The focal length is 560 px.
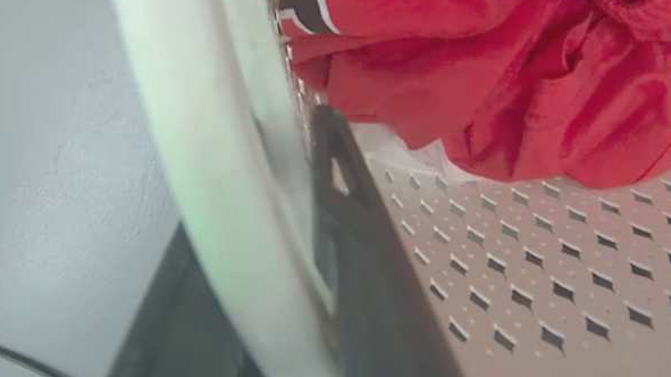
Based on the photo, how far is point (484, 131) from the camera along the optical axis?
0.792 ft

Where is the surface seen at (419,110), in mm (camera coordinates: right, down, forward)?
(32, -30, 216)

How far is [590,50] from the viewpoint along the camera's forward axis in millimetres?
213

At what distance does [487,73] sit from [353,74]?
0.162 feet

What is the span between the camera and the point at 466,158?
0.255m

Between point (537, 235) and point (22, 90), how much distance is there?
1.140 ft

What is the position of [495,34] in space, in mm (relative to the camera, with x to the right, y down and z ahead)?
(57, -55, 197)

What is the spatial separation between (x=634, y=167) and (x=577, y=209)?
0.030 meters

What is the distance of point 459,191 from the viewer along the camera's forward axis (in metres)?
0.258

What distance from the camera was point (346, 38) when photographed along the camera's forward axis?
18.6 centimetres

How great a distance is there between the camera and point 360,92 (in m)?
0.213

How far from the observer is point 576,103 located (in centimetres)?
22.6

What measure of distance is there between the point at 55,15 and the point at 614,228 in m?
0.359

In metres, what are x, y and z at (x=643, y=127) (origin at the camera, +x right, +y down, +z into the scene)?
(0.124, -0.025, 0.230)

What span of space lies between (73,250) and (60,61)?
14.1 cm

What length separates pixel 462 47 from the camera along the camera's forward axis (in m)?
0.201

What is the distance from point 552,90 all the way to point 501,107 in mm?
23

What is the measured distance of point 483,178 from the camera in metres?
0.259
